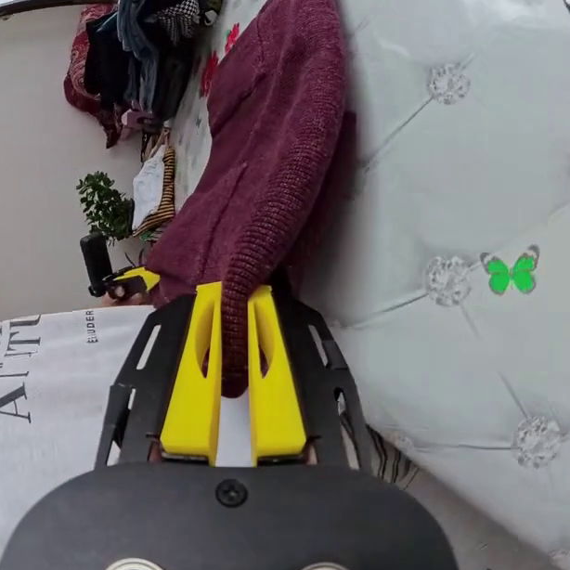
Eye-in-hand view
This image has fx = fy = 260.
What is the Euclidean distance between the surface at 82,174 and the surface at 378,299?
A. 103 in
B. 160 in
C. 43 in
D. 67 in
D. 67 in
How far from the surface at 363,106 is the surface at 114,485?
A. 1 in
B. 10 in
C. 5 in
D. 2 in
B. 10 in
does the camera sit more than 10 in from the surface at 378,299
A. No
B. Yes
A. No
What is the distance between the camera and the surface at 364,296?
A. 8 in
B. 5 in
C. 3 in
A. 8 in
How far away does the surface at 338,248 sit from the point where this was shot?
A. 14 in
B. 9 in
B. 9 in
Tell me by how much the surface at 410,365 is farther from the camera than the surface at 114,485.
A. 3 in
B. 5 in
B. 5 in
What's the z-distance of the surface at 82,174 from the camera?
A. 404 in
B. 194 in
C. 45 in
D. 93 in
C. 45 in
